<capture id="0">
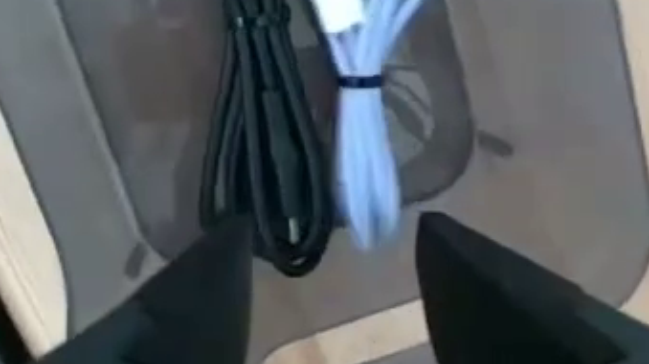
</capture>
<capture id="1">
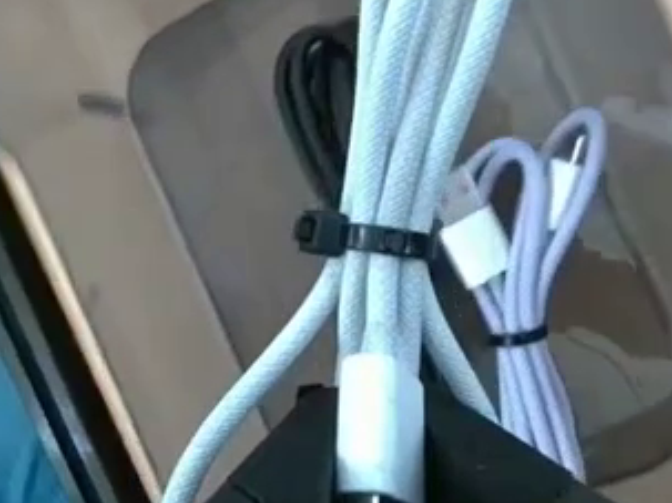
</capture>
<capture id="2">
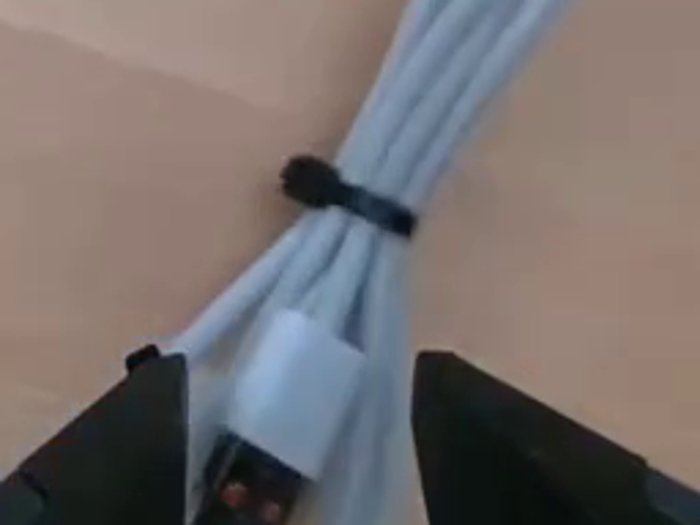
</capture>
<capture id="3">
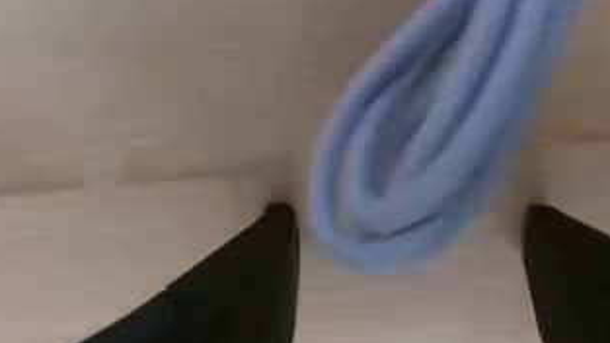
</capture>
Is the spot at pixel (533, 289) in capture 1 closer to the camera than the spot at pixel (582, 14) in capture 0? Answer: yes
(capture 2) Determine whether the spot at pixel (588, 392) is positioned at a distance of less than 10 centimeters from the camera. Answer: no
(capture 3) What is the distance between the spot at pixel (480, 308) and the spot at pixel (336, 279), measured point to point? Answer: 2.5 centimeters
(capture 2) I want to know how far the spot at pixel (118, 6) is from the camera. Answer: 12.2 centimeters
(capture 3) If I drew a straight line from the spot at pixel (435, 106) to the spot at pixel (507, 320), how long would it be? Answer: 4.3 centimeters
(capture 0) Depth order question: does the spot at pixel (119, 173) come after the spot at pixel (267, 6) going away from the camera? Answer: yes
